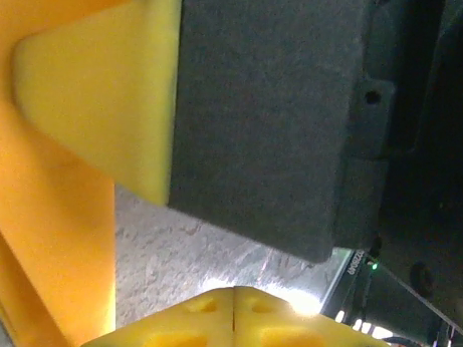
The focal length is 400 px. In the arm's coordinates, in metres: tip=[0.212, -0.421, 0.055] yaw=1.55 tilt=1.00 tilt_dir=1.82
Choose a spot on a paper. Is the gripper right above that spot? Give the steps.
Paper: pixel (41, 211)
Where the gripper would land: (118, 265)
Error right in the image ≈ -0.021 m
Error up in the image ≈ 0.024 m
Image right, in the arm's axes = (cos(yaw), sin(yaw)) = (cos(1.55), sin(1.55)) = (0.021, 1.000)
Image up, in the arm's axes = (-sin(yaw), cos(yaw)) = (-1.000, 0.021)
Move = error right · image right + error up · image up = -0.021 · (0.021, 1.000) + 0.024 · (-1.000, 0.021) = (-0.024, -0.020) m
Target = tip + move = (0.212, -0.421) + (-0.024, -0.020) = (0.188, -0.441) m
Distance to move = √((-0.024)² + (-0.020)²) = 0.031 m
Lined up (within 0.02 m)? 0.031 ≥ 0.02, so no
